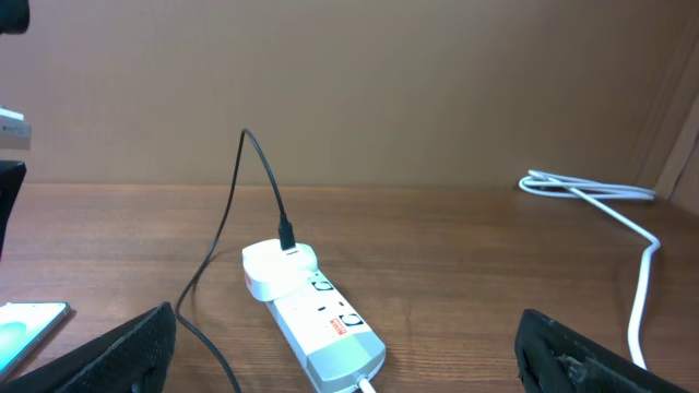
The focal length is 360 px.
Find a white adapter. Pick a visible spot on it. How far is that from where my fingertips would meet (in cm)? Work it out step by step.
Where the fingertips would meet: pixel (345, 325), depth ≈ 9.5 cm
White adapter: pixel (339, 347), depth ≈ 28.9 cm
Forward = object depth - fingertip depth = 28.9 - 9.5 = 19.4 cm
Right of the fingertips ≈ -0.5 cm
Down from the fingertips ≈ 9.0 cm
Distance = √(forward² + right² + down²) = √(19.4² + (-0.5)² + 9.0²) = 21.4 cm
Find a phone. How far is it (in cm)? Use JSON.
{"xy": [30, 320], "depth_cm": 33.5}
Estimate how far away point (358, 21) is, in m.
0.539
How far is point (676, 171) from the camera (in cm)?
61.1
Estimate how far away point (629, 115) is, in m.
0.599
